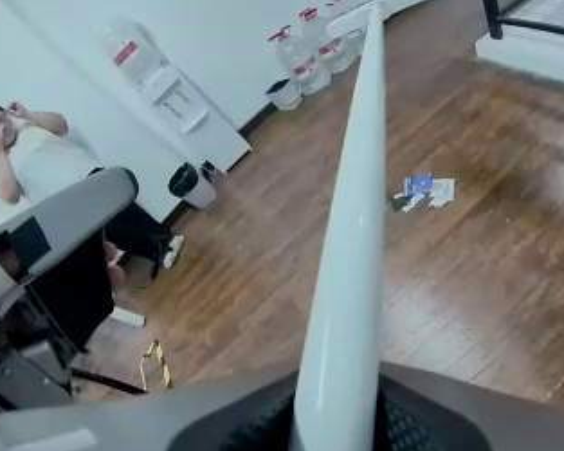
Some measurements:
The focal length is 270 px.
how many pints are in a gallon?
there are 8 pints in a gallon.
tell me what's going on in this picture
it's a tilted view of a room with a brown floor, a water dispenser and big bottles by a white wall, a person standing at the left, and some small blue and white items lying on the floor.
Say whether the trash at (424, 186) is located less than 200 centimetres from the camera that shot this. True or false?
True.
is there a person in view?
yes, there's someone over on the left.
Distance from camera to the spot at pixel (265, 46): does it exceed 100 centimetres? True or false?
True.
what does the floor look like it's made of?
it looks like wood or wood-style planks.
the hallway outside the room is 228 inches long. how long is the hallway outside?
it's 228 inches long.
